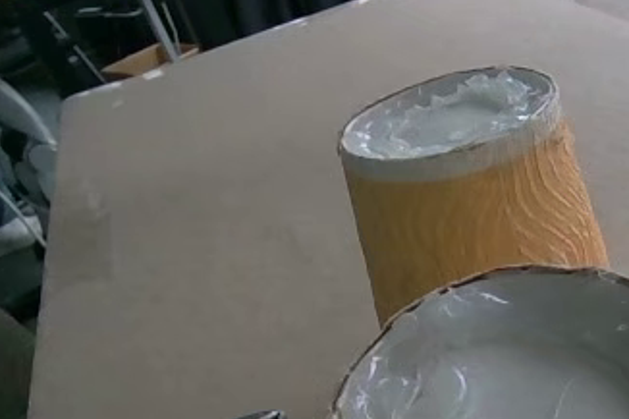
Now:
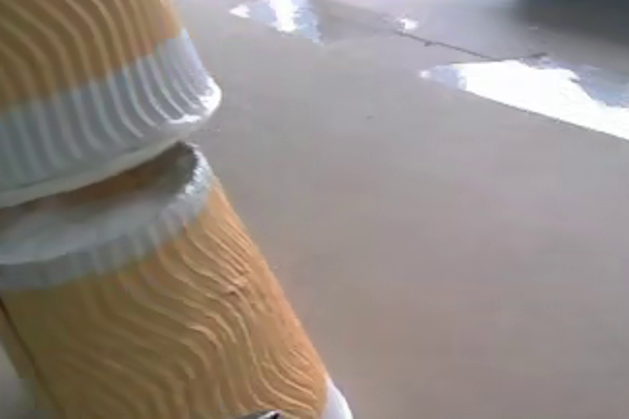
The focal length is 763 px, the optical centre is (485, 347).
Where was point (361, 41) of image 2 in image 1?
out of view
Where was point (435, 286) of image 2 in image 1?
out of view
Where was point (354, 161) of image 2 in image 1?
out of view
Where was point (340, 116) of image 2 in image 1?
out of view
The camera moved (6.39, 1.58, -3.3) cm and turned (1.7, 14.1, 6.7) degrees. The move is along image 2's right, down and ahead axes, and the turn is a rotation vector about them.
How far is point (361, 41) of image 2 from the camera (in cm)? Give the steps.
Same point in image 1: out of view, so can't triangulate
Depth ≈ 49.3 cm
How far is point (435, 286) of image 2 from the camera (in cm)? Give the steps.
Same point in image 1: out of view, so can't triangulate
Depth ≈ 26.2 cm
